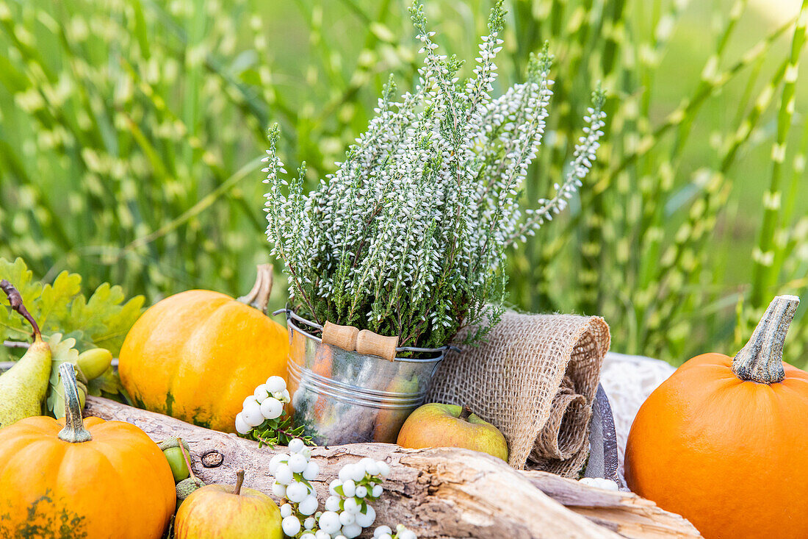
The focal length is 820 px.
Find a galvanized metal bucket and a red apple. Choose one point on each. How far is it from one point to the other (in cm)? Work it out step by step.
Galvanized metal bucket: pixel (352, 387), depth ≈ 52.7 cm
Red apple: pixel (451, 431), depth ≈ 51.6 cm
Difference across the image ≈ 6.8 cm
Depth difference = 52.7 - 51.6 = 1.1 cm
Distance = √(difference across the image² + depth difference²) = √(6.8² + 1.1²) = 6.9 cm
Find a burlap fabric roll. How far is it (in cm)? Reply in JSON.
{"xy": [532, 386], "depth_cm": 54.8}
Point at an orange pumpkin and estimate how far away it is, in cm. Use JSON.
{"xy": [203, 354], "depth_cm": 57.1}
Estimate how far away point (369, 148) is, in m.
0.55
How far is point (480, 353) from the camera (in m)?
0.59
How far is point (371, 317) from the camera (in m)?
0.51
